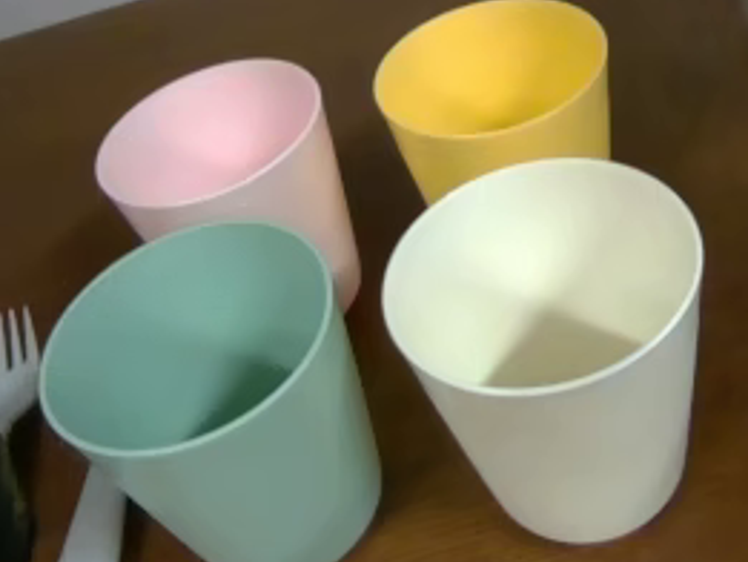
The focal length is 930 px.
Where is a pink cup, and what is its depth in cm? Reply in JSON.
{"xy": [219, 156], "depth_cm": 34.0}
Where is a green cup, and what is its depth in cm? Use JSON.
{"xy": [204, 402], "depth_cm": 29.0}
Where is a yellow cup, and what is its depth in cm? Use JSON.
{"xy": [491, 78], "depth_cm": 33.6}
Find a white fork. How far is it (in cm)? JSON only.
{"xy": [7, 356], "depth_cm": 36.2}
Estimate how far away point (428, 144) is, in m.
0.282
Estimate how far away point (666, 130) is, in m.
0.387
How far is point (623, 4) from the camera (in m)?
0.474
